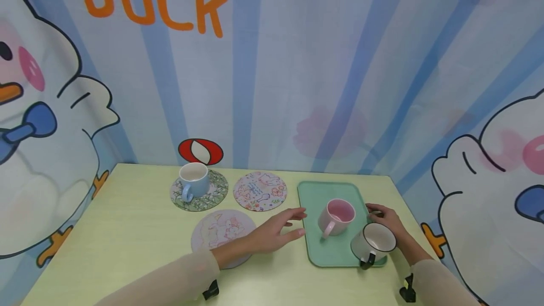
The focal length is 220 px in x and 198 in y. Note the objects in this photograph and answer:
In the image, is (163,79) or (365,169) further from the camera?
(365,169)

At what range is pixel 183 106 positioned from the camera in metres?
0.581

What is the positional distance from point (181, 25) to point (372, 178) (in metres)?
0.796

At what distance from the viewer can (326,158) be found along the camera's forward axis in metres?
0.779

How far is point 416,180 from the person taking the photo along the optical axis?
736mm

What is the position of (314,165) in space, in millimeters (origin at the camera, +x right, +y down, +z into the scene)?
(153, 49, 802)

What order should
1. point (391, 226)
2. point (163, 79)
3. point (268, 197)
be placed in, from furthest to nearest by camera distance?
point (268, 197), point (391, 226), point (163, 79)

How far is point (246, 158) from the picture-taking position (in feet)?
2.462

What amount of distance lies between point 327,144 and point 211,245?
48.1 centimetres

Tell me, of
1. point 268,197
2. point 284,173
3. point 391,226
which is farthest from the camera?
point 284,173

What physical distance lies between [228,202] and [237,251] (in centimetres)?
23.8

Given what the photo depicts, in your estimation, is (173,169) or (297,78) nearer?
(297,78)

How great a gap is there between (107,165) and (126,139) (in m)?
0.104

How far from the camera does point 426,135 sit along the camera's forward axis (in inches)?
26.58

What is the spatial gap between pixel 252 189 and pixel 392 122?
1.632 ft

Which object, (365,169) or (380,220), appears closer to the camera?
(380,220)

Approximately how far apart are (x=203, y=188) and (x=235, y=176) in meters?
0.122

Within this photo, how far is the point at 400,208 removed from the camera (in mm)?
730

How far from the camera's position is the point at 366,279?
566mm

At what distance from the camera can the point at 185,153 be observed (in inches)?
28.19

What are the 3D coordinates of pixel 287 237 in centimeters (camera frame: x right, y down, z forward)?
(3.2, 20.3, 47.9)

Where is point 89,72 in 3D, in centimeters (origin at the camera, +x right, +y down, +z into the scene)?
(-42.8, -20.9, 51.2)

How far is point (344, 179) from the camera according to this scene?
0.814m
